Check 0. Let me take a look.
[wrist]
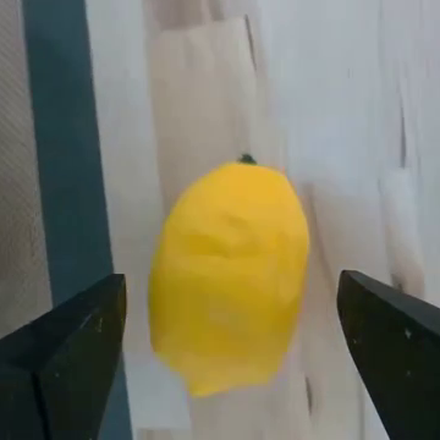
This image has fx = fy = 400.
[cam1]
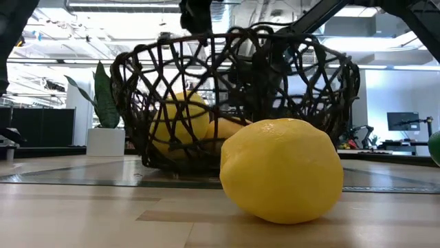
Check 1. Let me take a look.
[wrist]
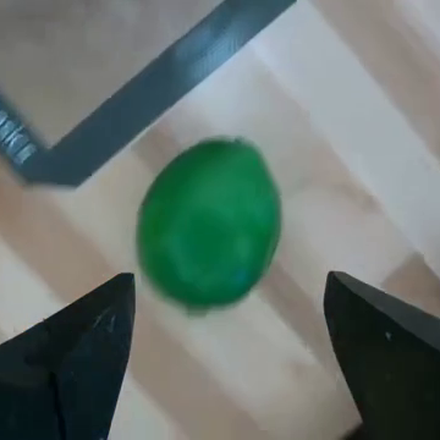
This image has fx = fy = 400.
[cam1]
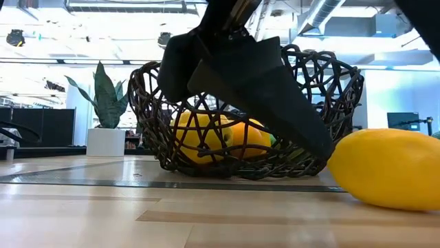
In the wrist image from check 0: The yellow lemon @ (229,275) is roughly 0.042 m across.
